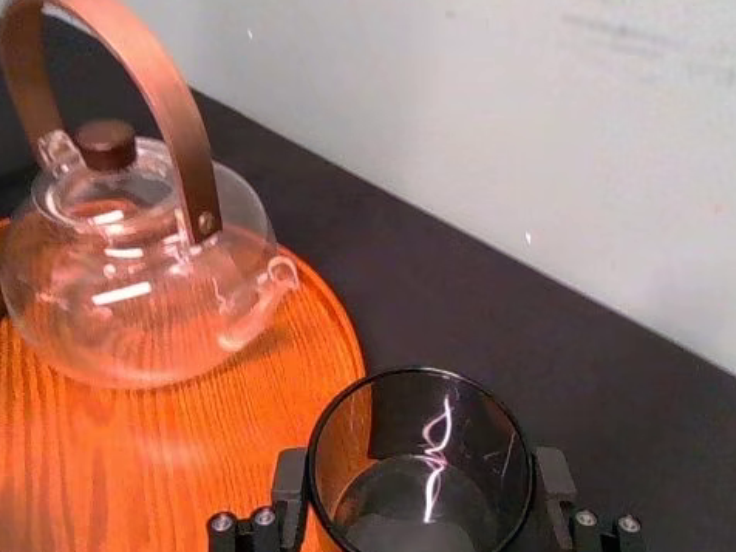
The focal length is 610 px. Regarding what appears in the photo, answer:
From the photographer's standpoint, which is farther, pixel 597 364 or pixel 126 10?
pixel 597 364

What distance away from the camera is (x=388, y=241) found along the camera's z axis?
1.423 ft

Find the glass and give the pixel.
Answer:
(419, 452)

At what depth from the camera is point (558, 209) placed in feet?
1.25

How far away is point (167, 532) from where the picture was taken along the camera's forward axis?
0.888 ft

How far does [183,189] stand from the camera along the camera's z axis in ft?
0.87

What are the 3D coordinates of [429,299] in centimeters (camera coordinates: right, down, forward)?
(3.9, 1.5, 38.8)

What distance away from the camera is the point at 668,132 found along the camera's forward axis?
12.26 inches

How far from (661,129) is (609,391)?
0.475 feet

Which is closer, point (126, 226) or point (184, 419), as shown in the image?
point (126, 226)

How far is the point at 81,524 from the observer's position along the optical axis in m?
0.27

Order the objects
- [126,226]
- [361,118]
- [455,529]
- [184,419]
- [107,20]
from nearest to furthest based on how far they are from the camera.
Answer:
[455,529]
[107,20]
[126,226]
[184,419]
[361,118]

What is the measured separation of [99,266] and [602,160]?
0.27m

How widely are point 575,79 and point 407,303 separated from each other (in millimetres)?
164

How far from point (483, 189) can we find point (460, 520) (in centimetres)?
26.4

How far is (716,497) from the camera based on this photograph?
28.3 centimetres

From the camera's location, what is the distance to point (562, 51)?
1.086 ft

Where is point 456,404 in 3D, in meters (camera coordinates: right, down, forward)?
(0.029, 0.042, 0.199)

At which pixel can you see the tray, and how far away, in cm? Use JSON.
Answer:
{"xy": [135, 449], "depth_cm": 30.3}
